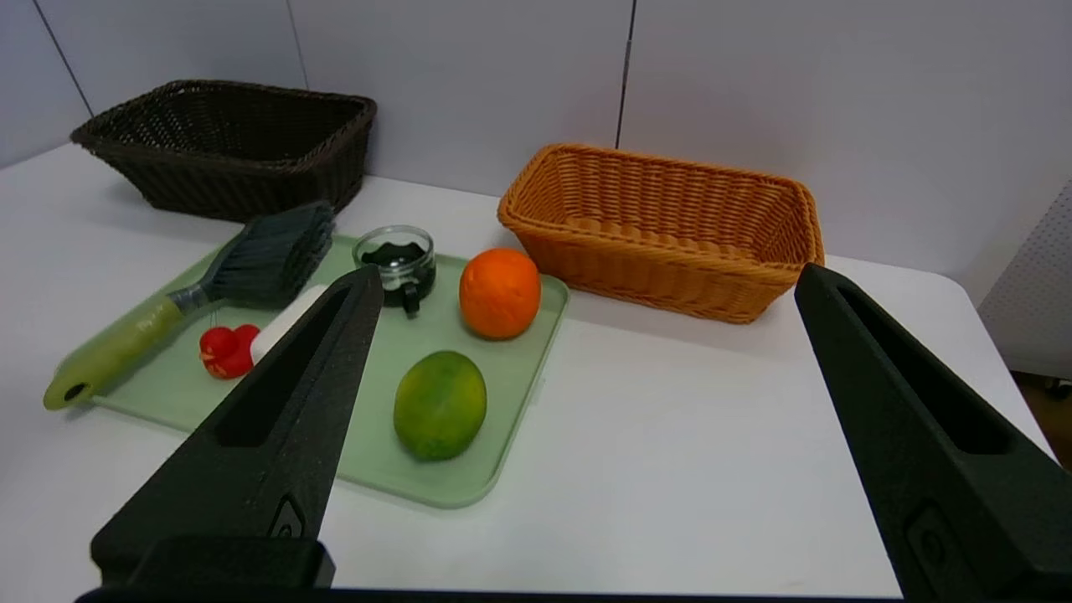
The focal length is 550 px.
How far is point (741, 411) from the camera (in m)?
0.445
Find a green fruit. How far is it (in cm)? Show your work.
Location: (440, 396)
Opposite edges: (440, 352), (440, 459)
Size in the image = 459 - 352 = 107 px
True size ≈ 7.5 cm
Depth = focal length × true size / size in the image = 550 × 7.5 / 107 = 38.6 cm
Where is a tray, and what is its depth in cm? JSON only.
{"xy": [169, 392], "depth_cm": 42.9}
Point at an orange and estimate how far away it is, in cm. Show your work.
Location: (500, 277)
Opposite edges: (499, 248), (499, 338)
Size in the image = 338 - 248 = 90 px
True size ≈ 7.8 cm
Depth = focal length × true size / size in the image = 550 × 7.8 / 90 = 47.7 cm
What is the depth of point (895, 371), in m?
0.092
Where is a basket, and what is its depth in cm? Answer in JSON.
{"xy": [664, 229], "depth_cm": 63.0}
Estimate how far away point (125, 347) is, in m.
0.430
